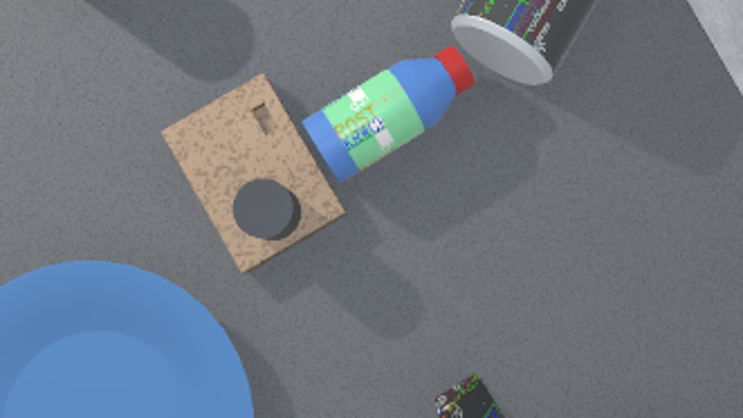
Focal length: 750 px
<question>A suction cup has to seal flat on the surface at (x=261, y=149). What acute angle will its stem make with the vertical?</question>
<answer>0 deg</answer>
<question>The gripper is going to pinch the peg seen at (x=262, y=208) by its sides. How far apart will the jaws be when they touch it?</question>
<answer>4 centimeters</answer>
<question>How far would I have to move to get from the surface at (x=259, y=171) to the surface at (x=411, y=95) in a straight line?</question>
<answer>11 centimeters</answer>
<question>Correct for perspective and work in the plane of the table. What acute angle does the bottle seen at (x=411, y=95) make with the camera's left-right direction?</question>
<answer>32 deg</answer>
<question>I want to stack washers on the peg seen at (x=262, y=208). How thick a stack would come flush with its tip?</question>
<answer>4 centimeters</answer>
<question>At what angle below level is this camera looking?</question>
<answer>84 deg</answer>
